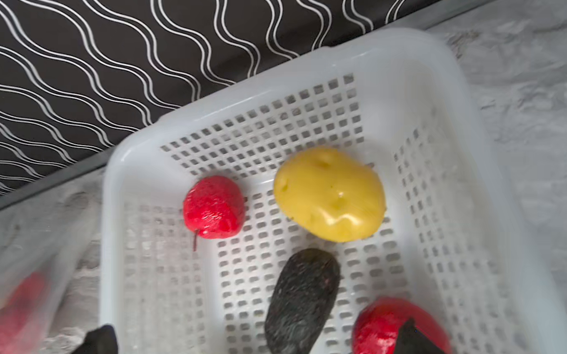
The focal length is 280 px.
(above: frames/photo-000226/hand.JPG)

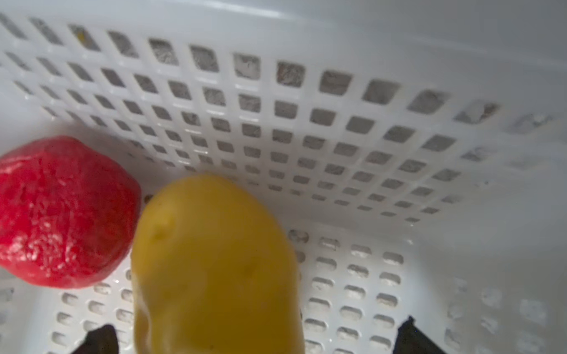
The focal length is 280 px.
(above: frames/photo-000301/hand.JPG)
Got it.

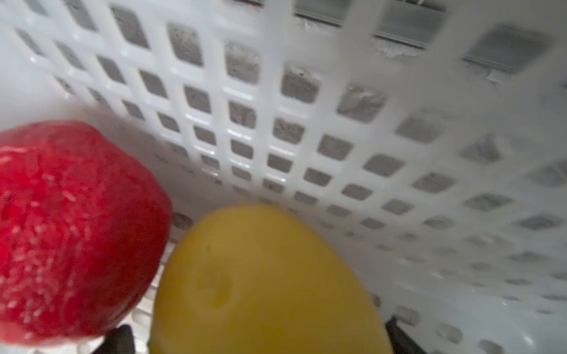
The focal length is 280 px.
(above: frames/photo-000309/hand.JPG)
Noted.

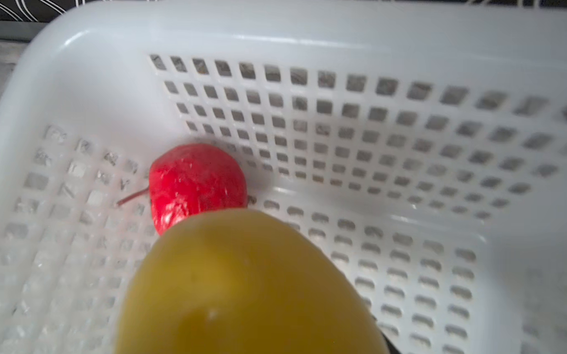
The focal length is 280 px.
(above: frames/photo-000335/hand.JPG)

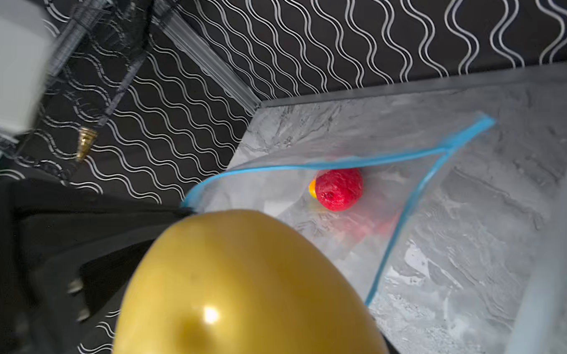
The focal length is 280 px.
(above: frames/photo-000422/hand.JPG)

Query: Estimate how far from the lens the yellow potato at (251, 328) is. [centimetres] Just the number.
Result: 6.4
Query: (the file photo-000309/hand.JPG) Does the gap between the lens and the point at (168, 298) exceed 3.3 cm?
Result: Yes
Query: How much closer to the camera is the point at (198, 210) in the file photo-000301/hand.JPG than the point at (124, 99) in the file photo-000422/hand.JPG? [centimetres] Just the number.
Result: 48.3
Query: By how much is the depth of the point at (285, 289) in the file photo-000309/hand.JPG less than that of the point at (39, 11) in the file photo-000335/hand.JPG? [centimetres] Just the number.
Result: 21.8
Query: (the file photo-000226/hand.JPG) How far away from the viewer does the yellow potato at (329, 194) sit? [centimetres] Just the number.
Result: 21.6
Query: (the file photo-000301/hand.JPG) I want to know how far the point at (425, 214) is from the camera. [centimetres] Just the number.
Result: 11.8
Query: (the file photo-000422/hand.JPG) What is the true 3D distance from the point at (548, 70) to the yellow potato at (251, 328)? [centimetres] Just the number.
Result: 43.9
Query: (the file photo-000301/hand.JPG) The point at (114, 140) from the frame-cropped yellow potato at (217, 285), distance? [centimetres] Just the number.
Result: 7.5
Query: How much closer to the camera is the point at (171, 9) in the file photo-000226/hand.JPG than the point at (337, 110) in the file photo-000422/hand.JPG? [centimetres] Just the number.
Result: 27.2
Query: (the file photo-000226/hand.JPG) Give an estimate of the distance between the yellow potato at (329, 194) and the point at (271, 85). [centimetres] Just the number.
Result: 8.6
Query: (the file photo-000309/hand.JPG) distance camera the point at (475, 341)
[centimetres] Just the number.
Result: 11.1
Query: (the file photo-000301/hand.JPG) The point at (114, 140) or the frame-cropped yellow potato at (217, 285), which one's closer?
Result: frame-cropped yellow potato at (217, 285)
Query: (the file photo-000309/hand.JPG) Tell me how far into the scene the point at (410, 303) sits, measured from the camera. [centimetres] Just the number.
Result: 11.0
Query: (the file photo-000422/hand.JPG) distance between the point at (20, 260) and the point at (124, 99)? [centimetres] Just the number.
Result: 58.1
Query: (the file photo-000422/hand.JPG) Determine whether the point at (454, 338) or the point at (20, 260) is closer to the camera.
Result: point at (20, 260)
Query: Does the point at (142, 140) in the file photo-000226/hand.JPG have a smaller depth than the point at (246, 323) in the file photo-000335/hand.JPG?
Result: No
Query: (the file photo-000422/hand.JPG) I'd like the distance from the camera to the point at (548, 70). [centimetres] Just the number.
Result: 34.7
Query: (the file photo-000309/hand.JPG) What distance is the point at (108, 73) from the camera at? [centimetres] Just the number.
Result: 5.9
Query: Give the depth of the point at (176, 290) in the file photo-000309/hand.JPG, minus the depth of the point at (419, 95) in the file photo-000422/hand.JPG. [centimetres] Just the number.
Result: -36.2
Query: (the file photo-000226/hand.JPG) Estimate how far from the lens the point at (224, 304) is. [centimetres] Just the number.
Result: 27.4
